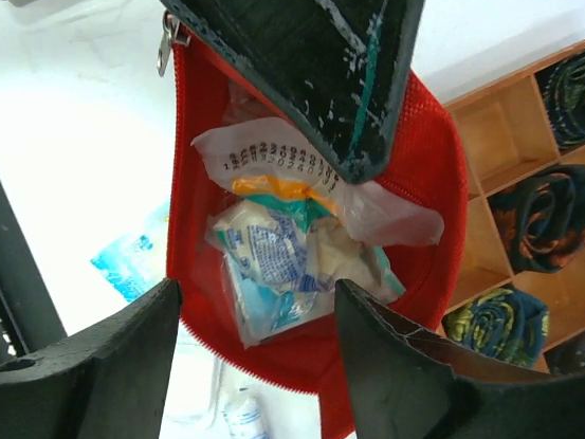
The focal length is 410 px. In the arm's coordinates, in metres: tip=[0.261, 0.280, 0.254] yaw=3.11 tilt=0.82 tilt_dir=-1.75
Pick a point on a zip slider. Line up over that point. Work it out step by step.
Zip slider: at (171, 37)
Where the gripper would land: (253, 281)
Gap right in the picture ≈ -0.027 m
Gap up in the picture ≈ 0.071 m
Picture right, in the arm's axes = (cos(yaw), sin(yaw)) = (cos(3.11), sin(3.11)) = (-1.000, 0.032)
Picture up, in the arm's axes = (-sin(yaw), cos(yaw)) = (-0.032, -1.000)
Move = gap right × picture right + gap up × picture up = -0.027 × (-1.000, 0.032) + 0.071 × (-0.032, -1.000) = (0.025, -0.072) m
Target = tip + move = (0.261, 0.280) + (0.025, -0.072) = (0.286, 0.208) m
Distance to move = √(0.025² + (-0.072)²) = 0.076 m
Lined up before moving (within 0.02 m)? 0.076 ≥ 0.02, so no
